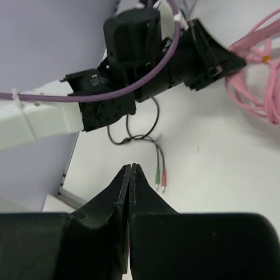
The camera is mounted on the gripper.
Estimate how far from the lens pixel x=122, y=73 is.
31.6cm
Any idea how far pixel x=122, y=73 is from pixel x=2, y=90?
50.0cm
Say which is more distant from the camera: pixel x=251, y=122 or pixel x=277, y=71.
pixel x=251, y=122
At what distance from the camera does pixel x=241, y=56 appear?
40.3cm
Pixel x=2, y=90 closer than pixel x=258, y=51? Return a boolean.
false
Can you tell how far pixel x=79, y=27 is from the camera?
80.2cm
